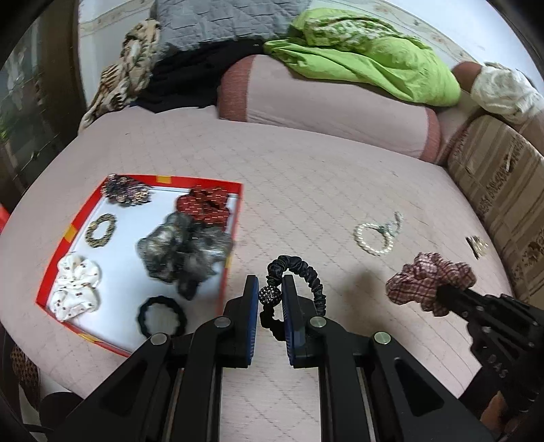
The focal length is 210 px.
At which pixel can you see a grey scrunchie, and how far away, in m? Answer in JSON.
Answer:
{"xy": [184, 248], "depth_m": 0.201}

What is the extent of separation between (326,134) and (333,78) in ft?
0.604

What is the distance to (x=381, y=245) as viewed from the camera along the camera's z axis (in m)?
0.308

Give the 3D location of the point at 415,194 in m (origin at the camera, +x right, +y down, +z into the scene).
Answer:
(0.354, -0.081, 0.418)

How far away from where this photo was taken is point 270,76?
499 millimetres

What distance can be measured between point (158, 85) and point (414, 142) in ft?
2.984

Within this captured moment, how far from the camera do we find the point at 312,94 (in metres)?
0.514

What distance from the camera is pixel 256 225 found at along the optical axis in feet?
0.993

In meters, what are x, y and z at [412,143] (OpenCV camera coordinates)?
(0.493, -0.291, 0.562)

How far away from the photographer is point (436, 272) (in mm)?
140

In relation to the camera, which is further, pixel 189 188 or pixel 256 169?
pixel 256 169

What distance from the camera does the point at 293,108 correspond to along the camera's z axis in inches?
21.38

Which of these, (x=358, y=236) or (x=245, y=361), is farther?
(x=358, y=236)

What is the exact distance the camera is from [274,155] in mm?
431

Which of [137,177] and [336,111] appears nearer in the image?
[137,177]

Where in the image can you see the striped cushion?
[503,190]

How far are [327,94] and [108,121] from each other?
2.423 ft

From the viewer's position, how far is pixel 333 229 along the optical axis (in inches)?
12.48

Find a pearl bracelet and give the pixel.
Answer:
(374, 235)

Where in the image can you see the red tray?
(65,238)

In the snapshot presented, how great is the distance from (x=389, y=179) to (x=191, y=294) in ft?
1.569

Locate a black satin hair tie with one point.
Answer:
(308, 277)

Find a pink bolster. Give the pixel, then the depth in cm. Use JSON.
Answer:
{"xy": [326, 105], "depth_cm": 52.9}
